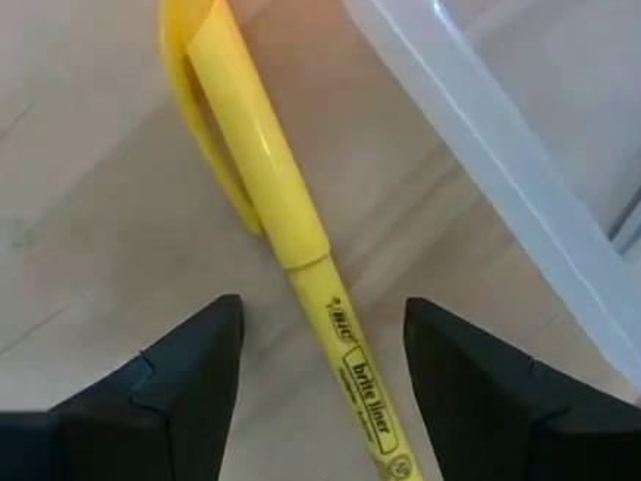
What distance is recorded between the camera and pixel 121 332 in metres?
0.097

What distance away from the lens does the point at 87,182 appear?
0.090m

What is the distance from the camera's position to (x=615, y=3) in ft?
0.323

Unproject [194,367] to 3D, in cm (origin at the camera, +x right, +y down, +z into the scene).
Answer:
(-1.9, 1.9, 7.0)

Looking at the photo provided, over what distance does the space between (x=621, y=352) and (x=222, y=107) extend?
4.06 inches

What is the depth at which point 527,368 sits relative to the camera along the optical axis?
74 mm

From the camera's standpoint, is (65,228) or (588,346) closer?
(65,228)

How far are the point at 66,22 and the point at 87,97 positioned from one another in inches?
0.54

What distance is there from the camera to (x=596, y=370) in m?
0.116

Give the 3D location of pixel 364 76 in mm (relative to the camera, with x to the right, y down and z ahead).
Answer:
(8, -32, 94)

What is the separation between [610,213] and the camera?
0.349ft

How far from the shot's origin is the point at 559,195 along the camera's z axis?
0.339 feet

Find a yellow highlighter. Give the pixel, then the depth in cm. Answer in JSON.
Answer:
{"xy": [269, 164], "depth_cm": 8.8}

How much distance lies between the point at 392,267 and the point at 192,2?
0.065 m

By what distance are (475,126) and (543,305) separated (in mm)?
44

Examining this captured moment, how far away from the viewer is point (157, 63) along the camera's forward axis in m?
0.088
